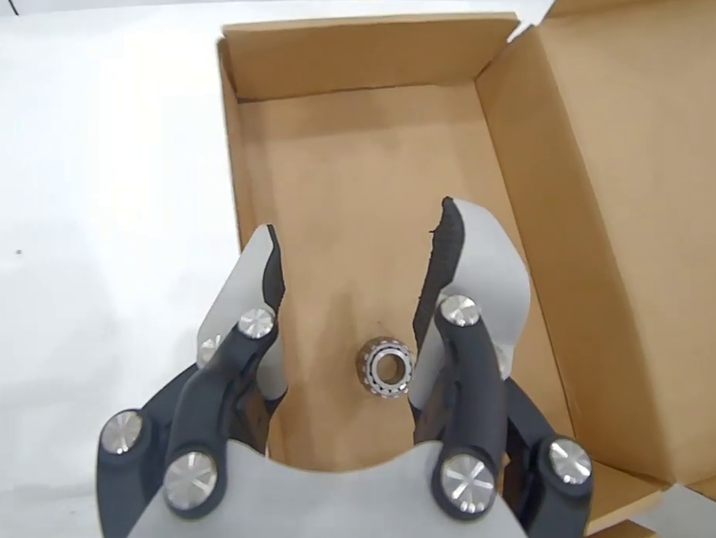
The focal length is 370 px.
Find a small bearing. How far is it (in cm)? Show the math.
Location: (383, 361)
Edge pixels: (384, 337), (384, 397)
Size in pixels = 397 - 337 = 60 px
Real size ≈ 3.6 cm
Distance = focal length × real size / size in pixels = 370 × 3.6 / 60 = 22.2 cm
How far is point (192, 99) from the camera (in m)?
0.281
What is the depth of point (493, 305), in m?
0.089
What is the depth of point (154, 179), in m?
0.263
